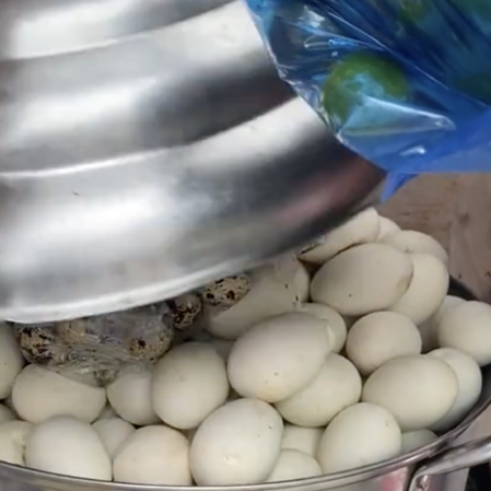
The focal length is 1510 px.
From the viewpoint, the brown speckled egg at [226, 291] is farther than the surface at [71, 257] by approximately 0.154 m.
The white duck egg at [262, 297] lies at roughly 0.852 m from the camera.
The z-distance from the camera to the surface at [282, 347] is 0.800 m.
The vector from the brown speckled egg at [226, 291] to the white duck egg at [262, 297] has a length of 0.029 m.
The surface at [138, 352] has a depth from the camera of 0.822 m.
The surface at [71, 257] and the surface at [282, 347] are 0.163 m apart.
